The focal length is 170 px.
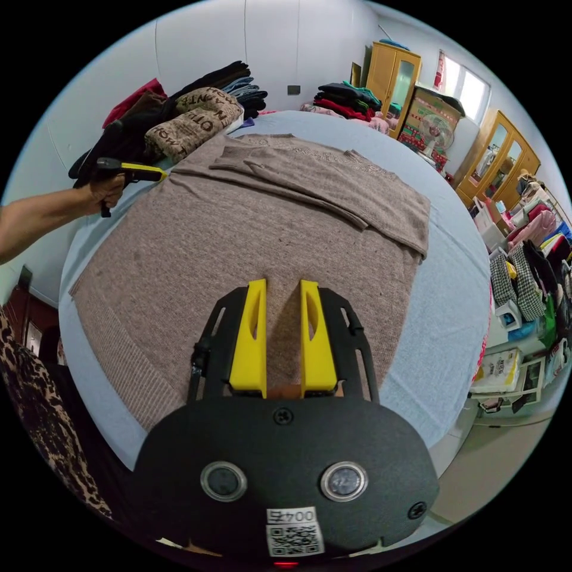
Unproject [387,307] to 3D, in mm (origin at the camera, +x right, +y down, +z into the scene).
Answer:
(104, 19, 153)

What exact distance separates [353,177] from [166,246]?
12.68 inches

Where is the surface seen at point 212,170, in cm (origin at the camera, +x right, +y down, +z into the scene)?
(-14.0, -22.4, 24.6)

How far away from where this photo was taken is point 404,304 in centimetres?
15.4

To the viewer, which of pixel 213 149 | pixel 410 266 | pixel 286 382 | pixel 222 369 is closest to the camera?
pixel 222 369

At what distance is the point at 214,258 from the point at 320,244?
0.120 meters

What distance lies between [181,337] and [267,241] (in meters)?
0.137

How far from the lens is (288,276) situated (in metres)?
0.165

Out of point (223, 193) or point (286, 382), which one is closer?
point (286, 382)

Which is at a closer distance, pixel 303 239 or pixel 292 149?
pixel 303 239

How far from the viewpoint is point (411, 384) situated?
124mm

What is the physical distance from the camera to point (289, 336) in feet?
0.468

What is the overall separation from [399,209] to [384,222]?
6.5 centimetres

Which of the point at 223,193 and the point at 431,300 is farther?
the point at 223,193

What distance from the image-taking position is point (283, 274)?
165 mm

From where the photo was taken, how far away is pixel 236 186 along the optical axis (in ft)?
0.741

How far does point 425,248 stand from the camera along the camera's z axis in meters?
0.181

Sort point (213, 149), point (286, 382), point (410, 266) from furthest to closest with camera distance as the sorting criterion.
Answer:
point (213, 149) > point (410, 266) > point (286, 382)

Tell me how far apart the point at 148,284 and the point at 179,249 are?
2.30 inches

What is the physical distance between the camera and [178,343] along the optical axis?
13.7cm

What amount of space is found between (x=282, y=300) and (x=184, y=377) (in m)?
0.121

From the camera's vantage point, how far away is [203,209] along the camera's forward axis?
0.205 metres

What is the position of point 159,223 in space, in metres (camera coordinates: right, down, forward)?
(-0.195, -0.100, 0.198)
